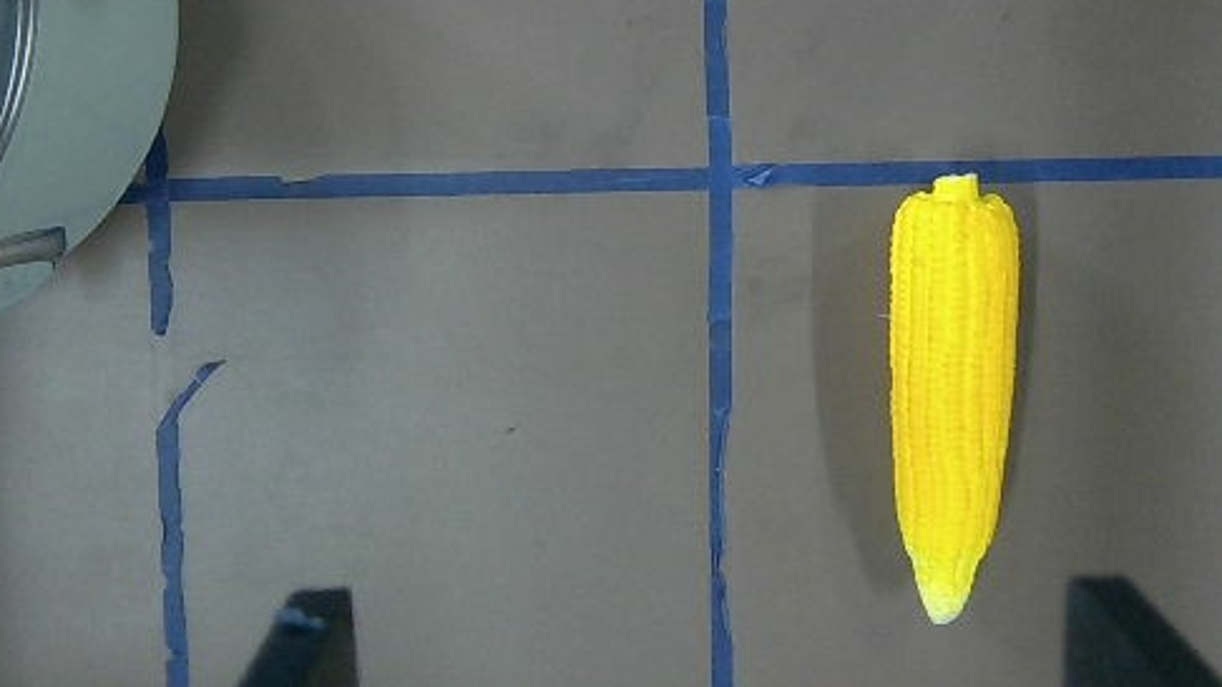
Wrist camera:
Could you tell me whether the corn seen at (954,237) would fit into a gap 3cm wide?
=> no
